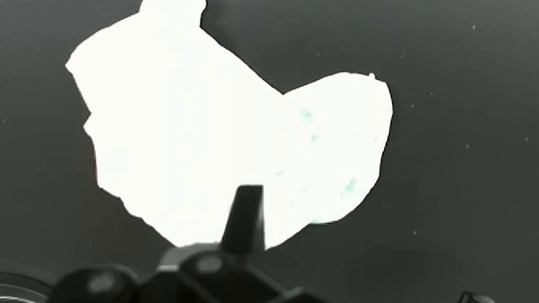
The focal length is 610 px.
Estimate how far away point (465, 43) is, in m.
0.439
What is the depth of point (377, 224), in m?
0.509
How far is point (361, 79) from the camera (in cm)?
45.0
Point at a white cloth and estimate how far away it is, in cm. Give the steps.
Location: (206, 123)
Opposite edges: (73, 51), (357, 205)
Apparent size = √((357 − 73)² + (205 − 51)²) = 323 px
True size ≈ 24.4 cm
Depth = focal length × true size / apparent size = 610 × 24.4 / 323 = 46.1 cm
